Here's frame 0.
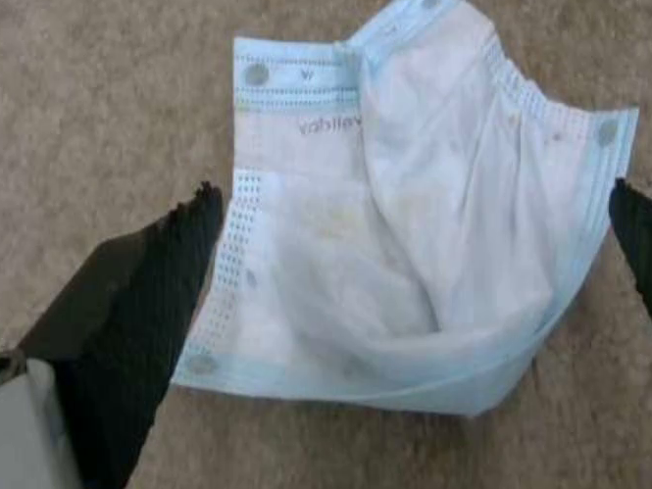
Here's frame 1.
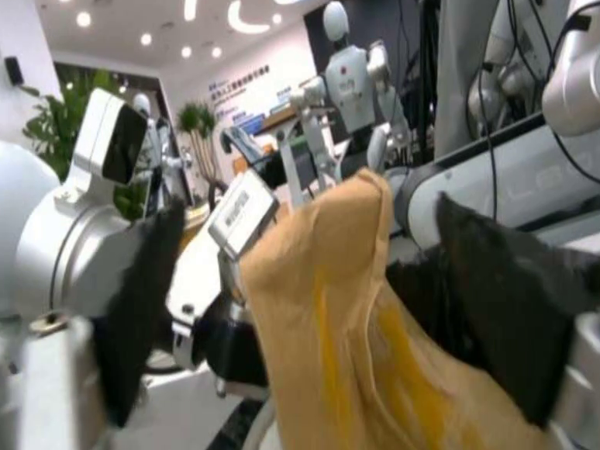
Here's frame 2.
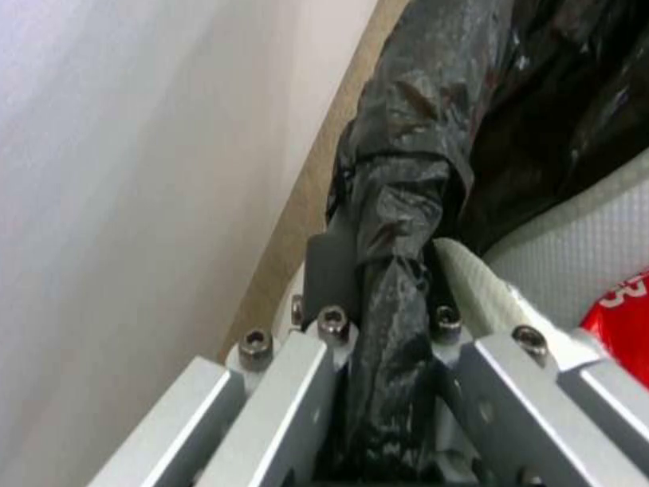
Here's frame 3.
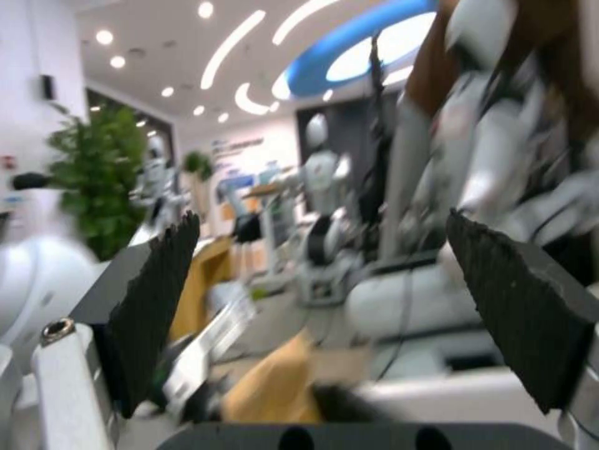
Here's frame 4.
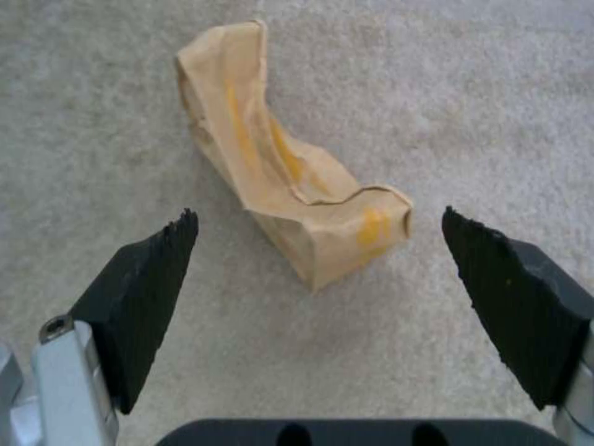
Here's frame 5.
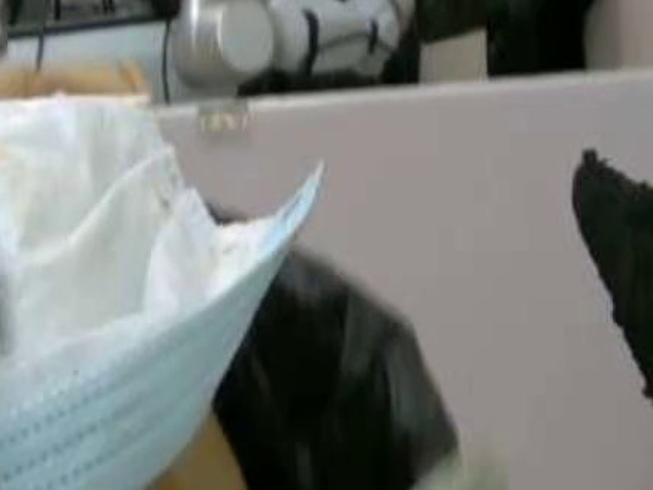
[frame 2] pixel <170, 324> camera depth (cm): 36.6
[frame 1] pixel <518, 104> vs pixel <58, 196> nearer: pixel <58, 196>
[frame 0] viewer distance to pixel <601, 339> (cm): 13.4
